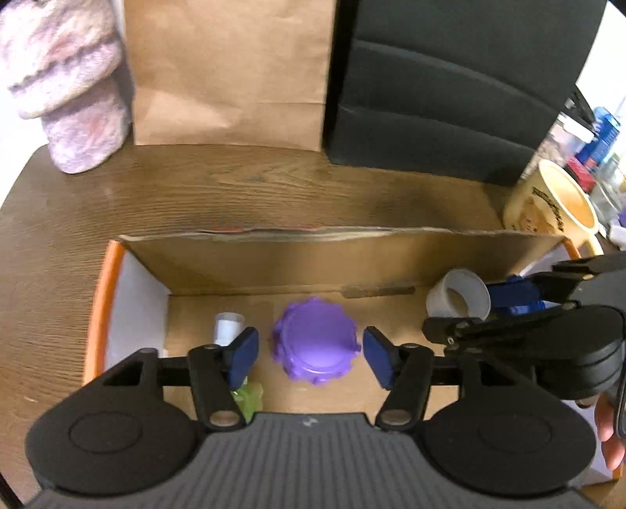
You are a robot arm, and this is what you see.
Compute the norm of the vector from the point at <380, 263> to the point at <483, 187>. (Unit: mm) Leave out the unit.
224
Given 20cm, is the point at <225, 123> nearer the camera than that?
No.
